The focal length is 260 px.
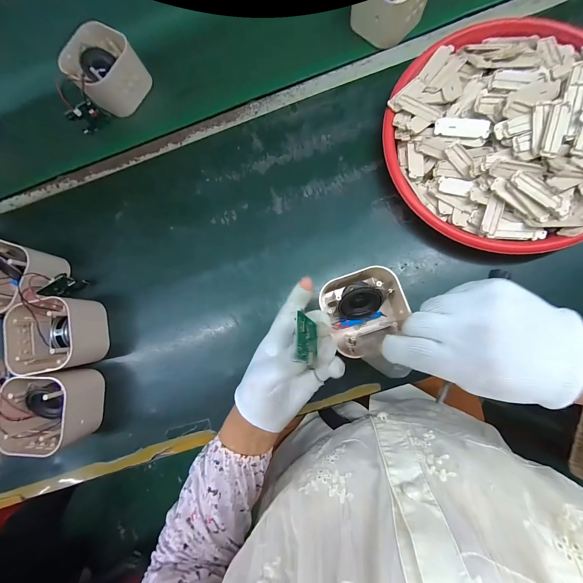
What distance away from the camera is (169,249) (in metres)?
0.374

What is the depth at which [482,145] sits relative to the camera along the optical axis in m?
0.318

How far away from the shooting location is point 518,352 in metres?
0.166

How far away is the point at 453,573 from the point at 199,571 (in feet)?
0.831

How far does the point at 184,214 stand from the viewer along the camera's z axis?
0.376m

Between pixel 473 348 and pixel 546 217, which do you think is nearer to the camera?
pixel 473 348

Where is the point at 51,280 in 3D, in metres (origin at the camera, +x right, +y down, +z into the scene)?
(-0.312, -0.014, 0.341)

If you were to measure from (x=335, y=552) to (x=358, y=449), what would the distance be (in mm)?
78

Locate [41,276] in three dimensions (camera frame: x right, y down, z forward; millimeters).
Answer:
(-316, -19, 332)

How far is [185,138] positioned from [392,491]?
482mm

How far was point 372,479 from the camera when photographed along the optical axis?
210mm

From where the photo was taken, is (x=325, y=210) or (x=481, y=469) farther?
(x=325, y=210)

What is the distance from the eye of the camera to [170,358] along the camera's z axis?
14.25 inches

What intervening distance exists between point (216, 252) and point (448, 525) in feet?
1.152

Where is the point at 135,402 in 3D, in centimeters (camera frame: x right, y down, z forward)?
(-21.4, 15.2, 36.0)

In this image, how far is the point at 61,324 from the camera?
33.2cm

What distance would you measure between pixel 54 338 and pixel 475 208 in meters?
0.540

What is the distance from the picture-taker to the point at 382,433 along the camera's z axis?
0.245 metres

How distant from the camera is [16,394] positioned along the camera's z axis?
1.027 ft

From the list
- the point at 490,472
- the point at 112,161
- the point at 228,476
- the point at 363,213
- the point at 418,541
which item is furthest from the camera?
the point at 112,161

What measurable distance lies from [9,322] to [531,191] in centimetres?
63.6

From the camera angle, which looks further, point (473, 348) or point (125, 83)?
point (125, 83)

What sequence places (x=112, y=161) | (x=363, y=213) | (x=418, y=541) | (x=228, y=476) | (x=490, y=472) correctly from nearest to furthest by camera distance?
1. (x=418, y=541)
2. (x=490, y=472)
3. (x=228, y=476)
4. (x=363, y=213)
5. (x=112, y=161)
